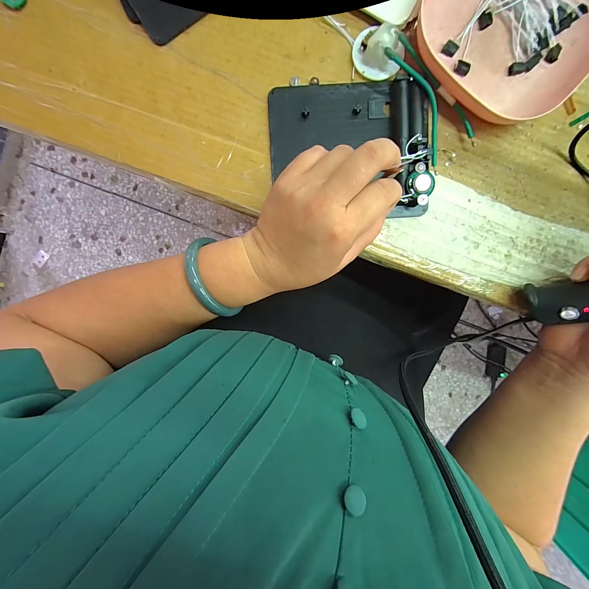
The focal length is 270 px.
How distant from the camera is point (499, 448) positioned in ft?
0.886

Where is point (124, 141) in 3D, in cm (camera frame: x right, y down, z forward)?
(-14.6, -13.2, 23.6)

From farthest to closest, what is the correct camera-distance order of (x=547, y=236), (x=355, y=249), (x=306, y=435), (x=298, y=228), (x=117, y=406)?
1. (x=547, y=236)
2. (x=355, y=249)
3. (x=298, y=228)
4. (x=306, y=435)
5. (x=117, y=406)

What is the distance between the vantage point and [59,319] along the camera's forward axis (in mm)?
203

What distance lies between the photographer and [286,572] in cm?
11.3

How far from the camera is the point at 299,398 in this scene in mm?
158

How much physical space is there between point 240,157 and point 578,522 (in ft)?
4.665

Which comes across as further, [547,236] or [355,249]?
[547,236]

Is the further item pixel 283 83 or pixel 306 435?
pixel 283 83

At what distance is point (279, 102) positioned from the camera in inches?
9.10

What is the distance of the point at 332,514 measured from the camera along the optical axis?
0.435 ft

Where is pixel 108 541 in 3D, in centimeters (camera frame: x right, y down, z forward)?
(-6.4, 8.5, 9.4)

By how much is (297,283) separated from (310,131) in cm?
13.2

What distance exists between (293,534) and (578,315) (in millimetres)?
263

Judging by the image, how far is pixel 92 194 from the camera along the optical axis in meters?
0.962

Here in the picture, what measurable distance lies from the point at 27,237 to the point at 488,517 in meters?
1.385

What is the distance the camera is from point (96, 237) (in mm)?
988

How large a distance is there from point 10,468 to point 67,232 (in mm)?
1179

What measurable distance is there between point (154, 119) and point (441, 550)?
0.353 m

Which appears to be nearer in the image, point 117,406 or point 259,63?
point 117,406

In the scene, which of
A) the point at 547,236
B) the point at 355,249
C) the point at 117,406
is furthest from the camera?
the point at 547,236

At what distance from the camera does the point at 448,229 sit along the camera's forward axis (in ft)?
0.812

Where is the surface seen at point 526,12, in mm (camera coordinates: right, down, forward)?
(184, -224, 218)
